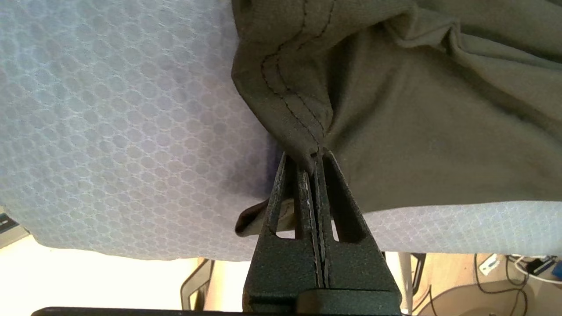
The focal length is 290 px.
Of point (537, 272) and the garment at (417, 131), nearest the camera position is the garment at (417, 131).
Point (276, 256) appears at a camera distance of 8 cm.
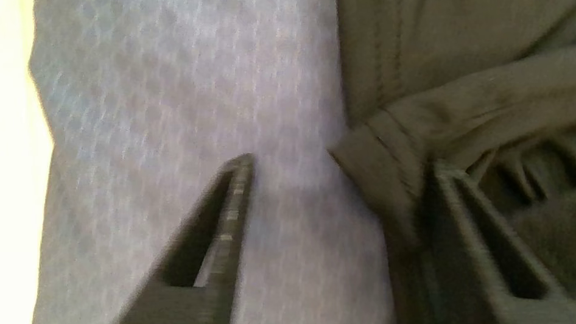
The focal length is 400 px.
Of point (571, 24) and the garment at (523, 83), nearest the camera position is the garment at (523, 83).
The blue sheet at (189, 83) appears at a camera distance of 13 cm.
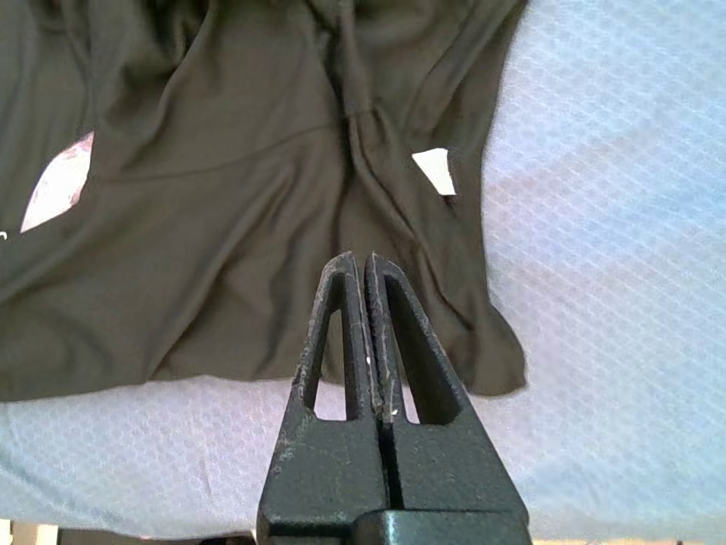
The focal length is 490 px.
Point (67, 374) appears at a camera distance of 26 cm.
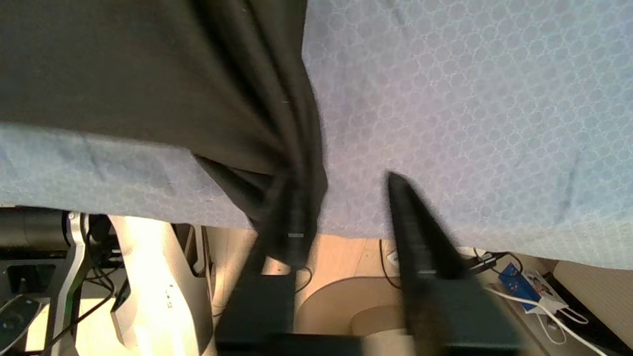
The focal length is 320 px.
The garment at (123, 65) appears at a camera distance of 12 cm.
